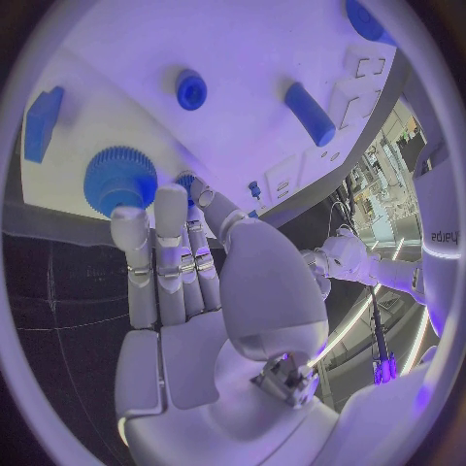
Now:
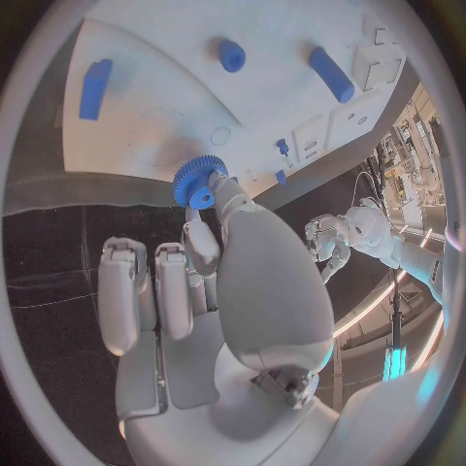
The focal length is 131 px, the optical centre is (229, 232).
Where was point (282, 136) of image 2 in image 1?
[254, 178]
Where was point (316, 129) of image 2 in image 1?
[288, 169]
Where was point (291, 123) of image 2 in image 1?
[263, 165]
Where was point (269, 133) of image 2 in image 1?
[238, 176]
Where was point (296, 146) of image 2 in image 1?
[268, 187]
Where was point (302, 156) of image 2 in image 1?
[274, 197]
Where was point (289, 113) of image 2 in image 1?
[261, 154]
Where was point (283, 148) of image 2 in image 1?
[255, 190]
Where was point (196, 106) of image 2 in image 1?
[154, 146]
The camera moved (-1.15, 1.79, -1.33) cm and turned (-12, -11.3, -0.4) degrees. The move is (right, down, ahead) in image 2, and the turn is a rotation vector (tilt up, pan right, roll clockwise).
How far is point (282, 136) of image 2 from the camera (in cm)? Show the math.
In image 1: (254, 178)
Lens distortion: too large to triangulate
Depth: about 16.1 cm
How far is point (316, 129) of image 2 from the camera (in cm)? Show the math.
In image 1: (288, 169)
Lens distortion: too large to triangulate
Depth: about 14.8 cm
